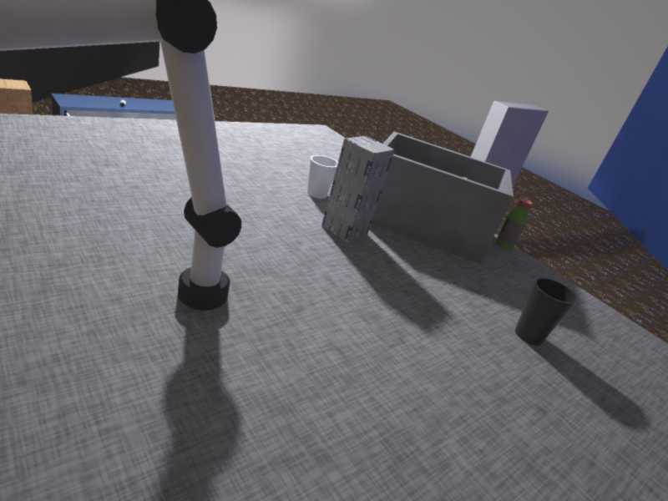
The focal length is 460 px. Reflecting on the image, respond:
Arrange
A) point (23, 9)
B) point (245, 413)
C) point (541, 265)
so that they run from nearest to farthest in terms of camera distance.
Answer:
point (23, 9)
point (245, 413)
point (541, 265)

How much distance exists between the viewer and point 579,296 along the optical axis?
1.019m

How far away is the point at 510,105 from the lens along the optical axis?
252.1 centimetres

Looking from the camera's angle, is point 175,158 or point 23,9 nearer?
point 23,9

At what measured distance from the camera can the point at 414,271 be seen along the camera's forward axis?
935 mm

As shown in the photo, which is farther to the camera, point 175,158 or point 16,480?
point 175,158

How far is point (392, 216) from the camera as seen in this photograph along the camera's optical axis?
41.43 inches

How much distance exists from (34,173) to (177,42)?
2.027ft

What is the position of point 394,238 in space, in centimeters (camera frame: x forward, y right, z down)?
(104.2, 13.7, -2.7)

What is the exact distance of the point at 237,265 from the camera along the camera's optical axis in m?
0.804

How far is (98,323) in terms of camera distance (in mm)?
612

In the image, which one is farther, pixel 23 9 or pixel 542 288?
pixel 542 288

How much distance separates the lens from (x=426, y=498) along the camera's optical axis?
20.14 inches

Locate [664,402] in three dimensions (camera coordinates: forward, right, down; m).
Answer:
(0.766, 0.548, 0.253)

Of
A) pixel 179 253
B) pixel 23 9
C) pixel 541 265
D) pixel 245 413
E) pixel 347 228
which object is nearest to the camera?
pixel 23 9

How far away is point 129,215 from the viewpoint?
855mm

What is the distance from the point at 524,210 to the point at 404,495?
0.787 m

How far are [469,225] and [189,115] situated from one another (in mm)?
674

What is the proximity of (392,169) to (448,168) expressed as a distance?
22.2 cm

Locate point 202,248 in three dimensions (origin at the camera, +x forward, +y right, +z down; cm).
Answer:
(64.4, -18.3, -0.3)

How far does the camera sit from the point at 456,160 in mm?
1142

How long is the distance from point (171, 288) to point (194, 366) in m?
0.164

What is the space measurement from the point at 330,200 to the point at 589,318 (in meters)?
0.584
